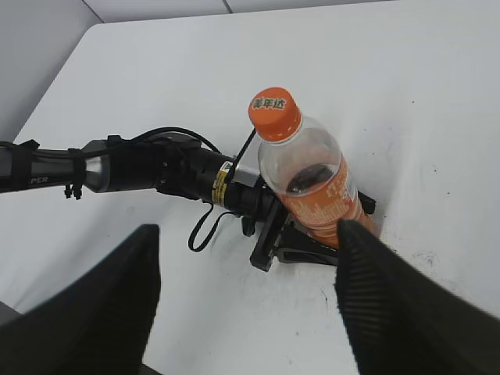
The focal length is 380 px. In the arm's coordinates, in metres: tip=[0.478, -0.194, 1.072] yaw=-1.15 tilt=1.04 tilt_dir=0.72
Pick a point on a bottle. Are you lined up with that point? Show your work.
Bottle: pixel (312, 188)
Going straight down, the gripper lands at: (387, 350)
Gap right in the image ~ -0.004 m
Gap up in the image ~ 0.077 m
Image right, in the arm's axes = (cos(yaw), sin(yaw)) = (cos(-1.15), sin(-1.15)) = (0.408, -0.913)
Image up, in the arm's axes = (-sin(yaw), cos(yaw)) = (0.913, 0.408)
Move = gap right * image right + gap up * image up = -0.004 * (0.408, -0.913) + 0.077 * (0.913, 0.408) = (0.069, 0.035) m
Goal = tip + move = (0.478, -0.194) + (0.069, 0.035) = (0.547, -0.159) m
Length of the move = sqrt(0.069**2 + 0.035**2) = 0.077 m
Lined up (within 0.02 m)? 0.077 >= 0.02, so no
